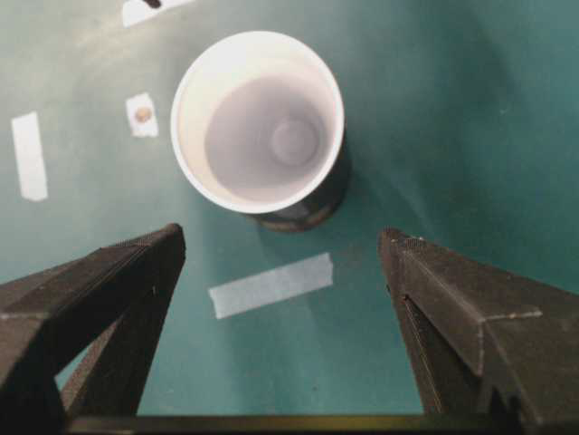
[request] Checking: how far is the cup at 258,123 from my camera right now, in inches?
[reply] approximately 12.7 in
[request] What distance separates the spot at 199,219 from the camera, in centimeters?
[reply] approximately 34.9 cm
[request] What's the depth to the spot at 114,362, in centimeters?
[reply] approximately 12.5 cm
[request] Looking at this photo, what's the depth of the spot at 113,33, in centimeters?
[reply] approximately 39.6 cm
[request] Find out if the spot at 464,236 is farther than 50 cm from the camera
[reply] no
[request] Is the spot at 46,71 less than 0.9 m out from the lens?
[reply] yes
